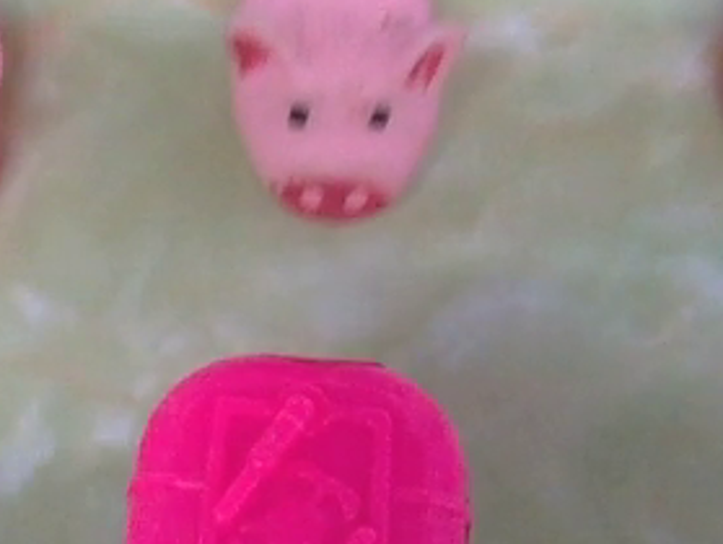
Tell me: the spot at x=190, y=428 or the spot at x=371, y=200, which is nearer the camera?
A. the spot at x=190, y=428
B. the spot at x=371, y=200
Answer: A
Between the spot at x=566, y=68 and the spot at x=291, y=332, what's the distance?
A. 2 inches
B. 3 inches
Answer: B
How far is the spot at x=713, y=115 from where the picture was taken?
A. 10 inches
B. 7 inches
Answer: B
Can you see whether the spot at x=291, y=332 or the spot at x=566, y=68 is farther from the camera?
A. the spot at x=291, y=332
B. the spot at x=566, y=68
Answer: B
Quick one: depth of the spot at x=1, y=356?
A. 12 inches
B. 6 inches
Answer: B
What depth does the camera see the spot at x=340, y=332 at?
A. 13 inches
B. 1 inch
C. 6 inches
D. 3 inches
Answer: C
